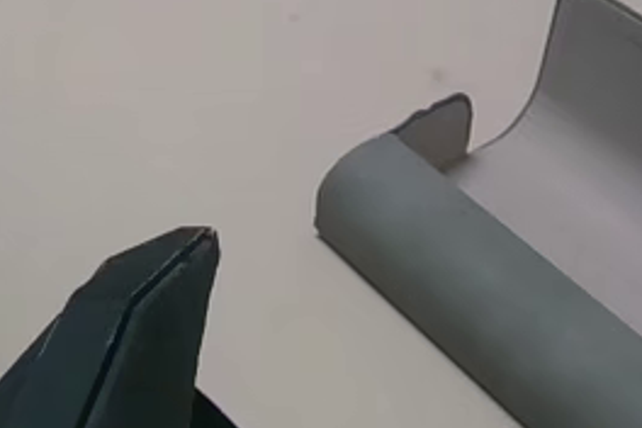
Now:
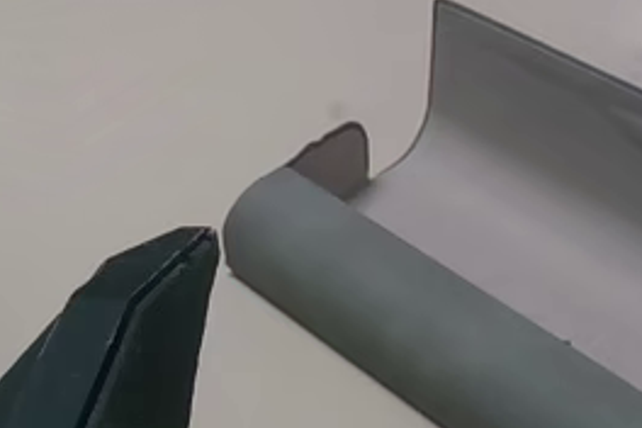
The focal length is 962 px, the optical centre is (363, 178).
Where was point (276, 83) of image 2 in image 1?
[376, 40]
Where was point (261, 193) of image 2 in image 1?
[360, 158]
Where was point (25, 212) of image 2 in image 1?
[113, 145]
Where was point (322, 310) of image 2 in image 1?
[411, 288]
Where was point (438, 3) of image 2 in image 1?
out of view
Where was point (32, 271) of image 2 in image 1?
[116, 208]
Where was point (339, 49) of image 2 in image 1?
[443, 12]
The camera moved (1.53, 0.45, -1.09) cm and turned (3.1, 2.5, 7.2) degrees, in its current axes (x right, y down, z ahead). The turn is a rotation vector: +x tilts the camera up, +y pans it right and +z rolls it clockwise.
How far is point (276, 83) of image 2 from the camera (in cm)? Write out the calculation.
Match in image 1: (376, 40)
Lens distortion: small
With the camera's turn undone = (376, 40) rotated by (-3.1, -2.5, -7.2) degrees = (320, 95)
Shift in x = 320 − 276 = 44 px
Pixels from centre = 320 − 363 = -43 px
Depth = (focal length × move right − pixels from centre × move ahead) / shift = (962 × 1.53 − (-43) × (-1.09)) / 44 = (1471.86 − 46.87) / 44 = 1424.99 / 44 = 32.4 cm
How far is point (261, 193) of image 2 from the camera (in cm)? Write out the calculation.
Match in image 1: (360, 158)
Lens distortion: small
With the camera's turn undone = (360, 158) rotated by (-3.1, -2.5, -7.2) degrees = (319, 213)
Shift in x = 319 − 261 = 58 px
Pixels from centre = 319 − 363 = -44 px
Depth = (focal length × move right − pixels from centre × move ahead) / shift = (962 × 1.53 − (-44) × (-1.09)) / 58 = (1471.86 − 47.96) / 58 = 1423.9 / 58 = 24.6 cm
